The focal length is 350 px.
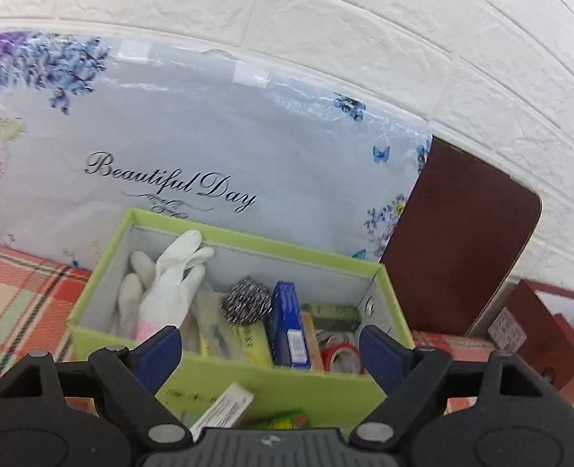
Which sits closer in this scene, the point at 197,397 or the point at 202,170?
the point at 197,397

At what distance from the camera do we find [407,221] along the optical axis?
14.64 inches

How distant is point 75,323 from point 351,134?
279 mm

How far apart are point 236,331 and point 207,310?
0.037 metres

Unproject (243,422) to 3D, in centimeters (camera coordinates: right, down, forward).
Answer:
(-3.6, 15.9, 26.5)

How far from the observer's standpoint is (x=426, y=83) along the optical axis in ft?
1.038

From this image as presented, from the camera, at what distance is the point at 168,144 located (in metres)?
0.305

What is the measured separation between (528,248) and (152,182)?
0.511 meters

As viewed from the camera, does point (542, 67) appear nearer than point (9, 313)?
No

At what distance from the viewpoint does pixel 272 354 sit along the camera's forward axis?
32.2 cm

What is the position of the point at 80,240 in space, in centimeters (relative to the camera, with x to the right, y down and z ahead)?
(-23.3, 0.7, 35.0)

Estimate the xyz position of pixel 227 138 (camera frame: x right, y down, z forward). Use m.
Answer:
(-0.053, -0.086, 0.308)

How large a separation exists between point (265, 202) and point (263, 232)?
34 millimetres

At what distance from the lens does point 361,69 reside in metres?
0.308

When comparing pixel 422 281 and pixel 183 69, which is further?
pixel 422 281

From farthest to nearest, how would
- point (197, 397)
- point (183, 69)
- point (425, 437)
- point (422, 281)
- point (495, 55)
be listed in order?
point (422, 281) → point (495, 55) → point (183, 69) → point (197, 397) → point (425, 437)

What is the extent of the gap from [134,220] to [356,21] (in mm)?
292

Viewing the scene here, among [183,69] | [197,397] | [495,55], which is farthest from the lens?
[495,55]

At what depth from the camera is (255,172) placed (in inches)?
12.90

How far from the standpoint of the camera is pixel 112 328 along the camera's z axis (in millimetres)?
295

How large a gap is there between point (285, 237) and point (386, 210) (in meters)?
0.110

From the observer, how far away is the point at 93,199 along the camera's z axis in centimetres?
32.5

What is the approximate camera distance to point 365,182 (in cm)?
34.2
